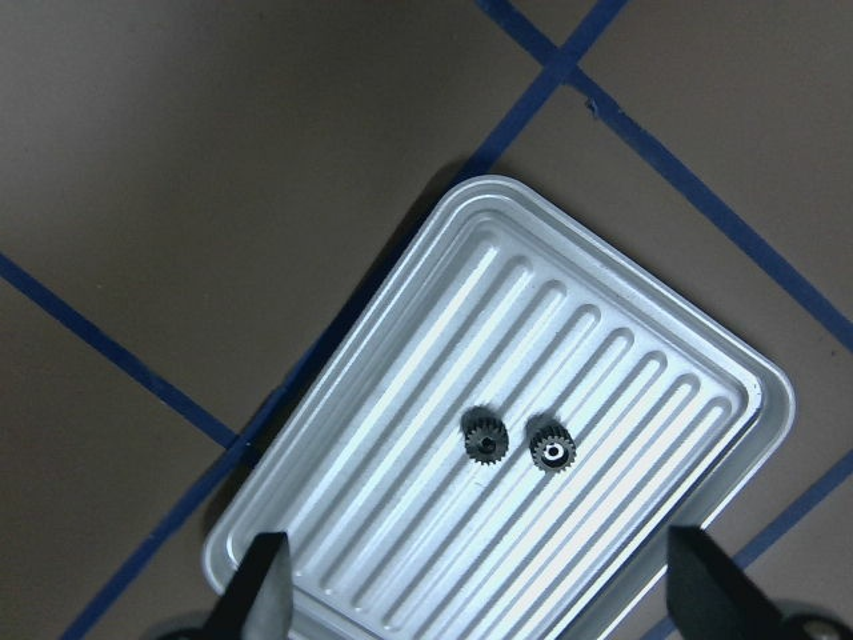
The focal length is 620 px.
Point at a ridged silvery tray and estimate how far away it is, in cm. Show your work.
Location: (508, 312)
Edge pixels: (330, 359), (652, 583)
Size in the image = √((652 - 330)² + (583 - 359)²) = 392 px
Real size ≈ 20.1 cm
Distance = focal length × real size / size in the image = 620 × 20.1 / 392 = 31.8 cm
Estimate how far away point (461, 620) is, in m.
0.34
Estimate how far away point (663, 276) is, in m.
0.29
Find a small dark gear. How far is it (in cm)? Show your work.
Location: (552, 446)
Edge pixels: (541, 429), (563, 468)
Size in the image = √((563 - 541)² + (468 - 429)²) = 45 px
Real size ≈ 2.3 cm
Distance = focal length × real size / size in the image = 620 × 2.3 / 45 = 31.7 cm
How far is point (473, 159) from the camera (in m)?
0.28
